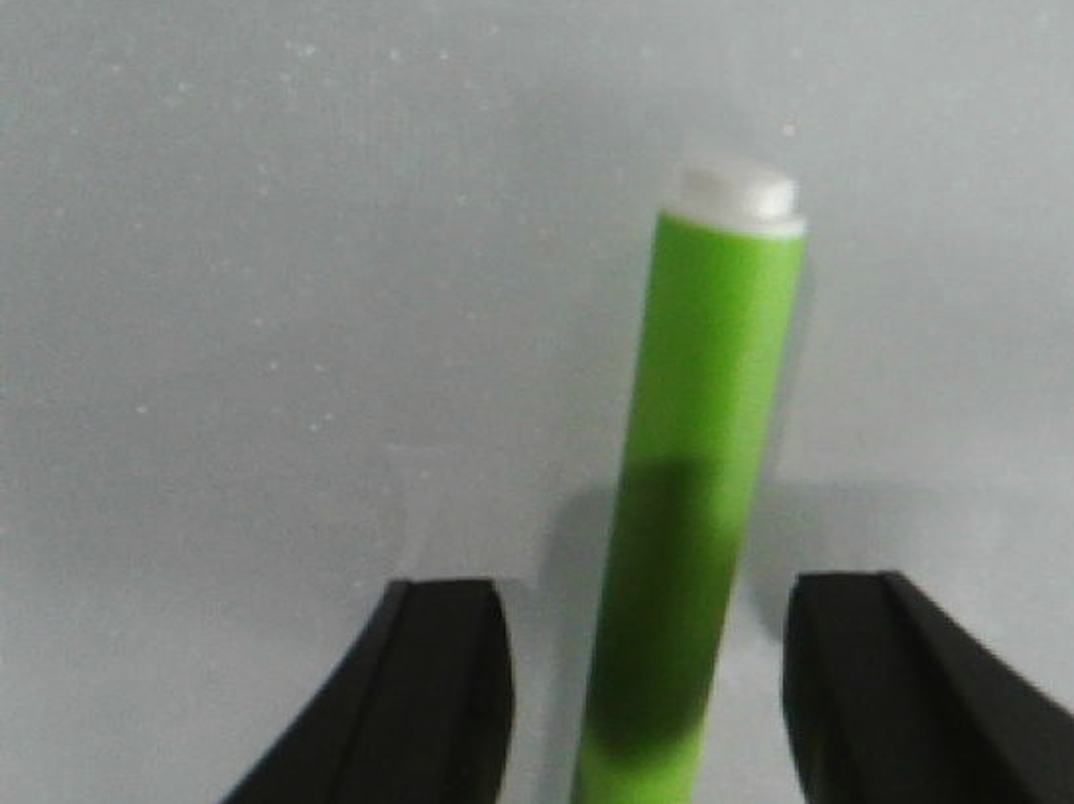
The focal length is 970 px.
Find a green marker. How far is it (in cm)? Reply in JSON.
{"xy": [728, 254], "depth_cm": 9.4}
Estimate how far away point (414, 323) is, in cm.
11.0
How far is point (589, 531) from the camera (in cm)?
11.9
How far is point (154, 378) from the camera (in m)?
0.111
